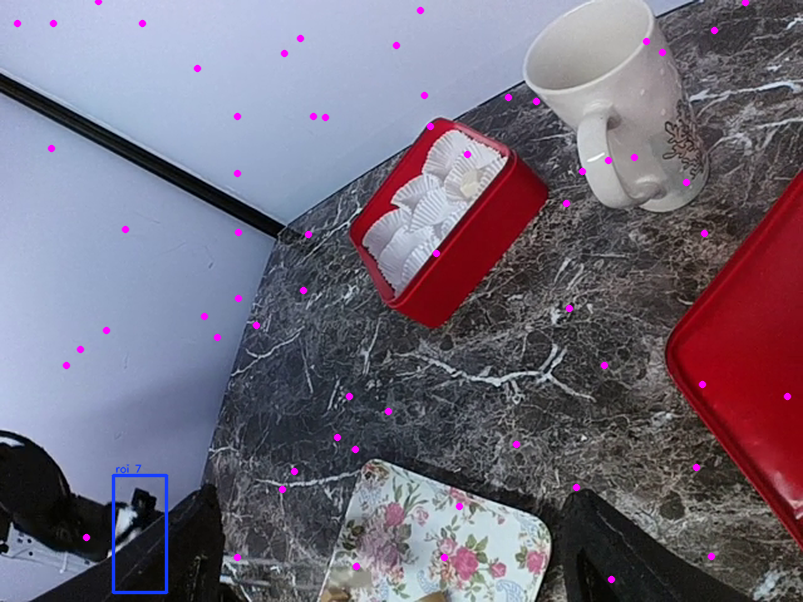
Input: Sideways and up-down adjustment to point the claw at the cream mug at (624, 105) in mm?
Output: right by 125 millimeters and up by 100 millimeters
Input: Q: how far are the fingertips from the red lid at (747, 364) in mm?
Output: 227 millimeters
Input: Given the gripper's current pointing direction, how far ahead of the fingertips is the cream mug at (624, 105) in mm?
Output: 157 millimeters
